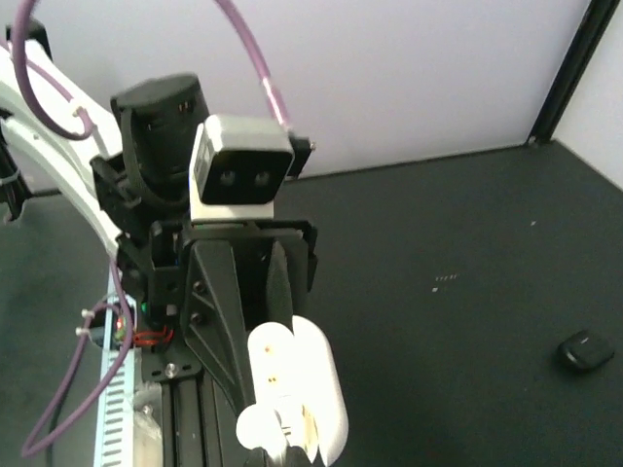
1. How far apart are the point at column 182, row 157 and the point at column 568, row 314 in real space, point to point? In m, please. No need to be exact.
~0.53 metres
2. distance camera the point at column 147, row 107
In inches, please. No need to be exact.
About 10 inches from the camera.
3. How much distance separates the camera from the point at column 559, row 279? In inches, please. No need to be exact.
Roughly 24 inches from the viewpoint.
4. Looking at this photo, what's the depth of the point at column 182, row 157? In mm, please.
It's roughly 273 millimetres from the lens.
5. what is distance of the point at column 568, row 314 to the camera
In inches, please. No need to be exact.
About 22 inches.
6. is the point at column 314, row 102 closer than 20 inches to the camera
No.
